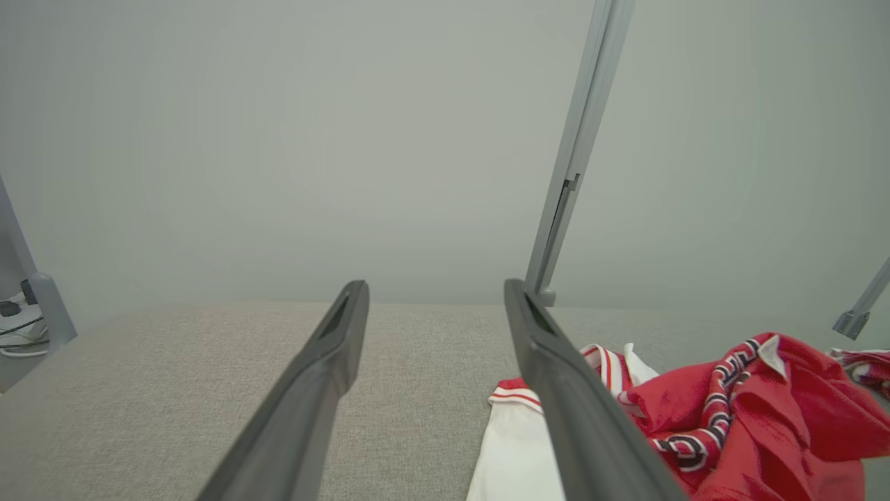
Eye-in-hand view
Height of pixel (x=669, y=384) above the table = 4.7 centimeters
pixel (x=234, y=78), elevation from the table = 25.4 centimeters
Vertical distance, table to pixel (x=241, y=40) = 30.7 centimeters
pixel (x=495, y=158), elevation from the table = 15.0 centimeters
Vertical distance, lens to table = 22.2 centimeters
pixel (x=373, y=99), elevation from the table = 23.5 centimeters
